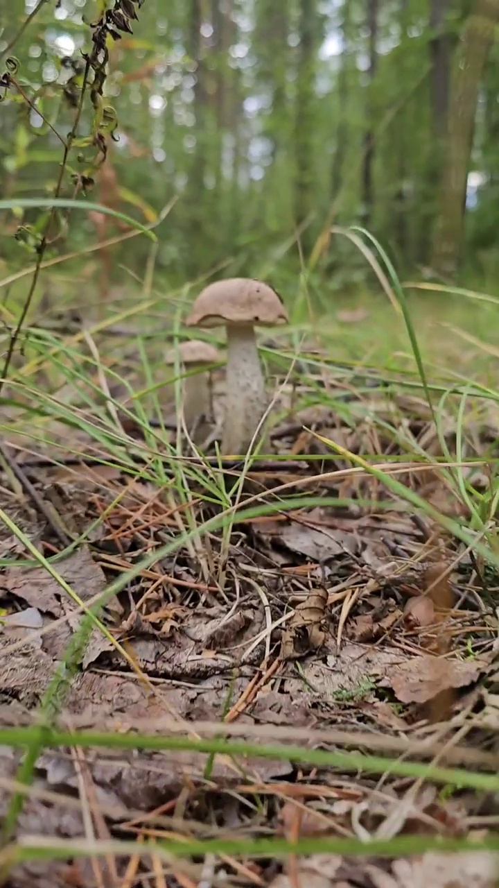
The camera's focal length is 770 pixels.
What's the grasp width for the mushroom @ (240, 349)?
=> About 2.5 inches
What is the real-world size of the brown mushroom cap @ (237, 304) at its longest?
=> About 2.2 inches
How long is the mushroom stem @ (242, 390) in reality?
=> About 3.4 inches
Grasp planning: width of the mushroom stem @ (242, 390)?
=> About 1.0 inches
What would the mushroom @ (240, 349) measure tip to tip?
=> About 4.5 inches
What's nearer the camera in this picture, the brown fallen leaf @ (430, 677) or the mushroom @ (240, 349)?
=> The brown fallen leaf
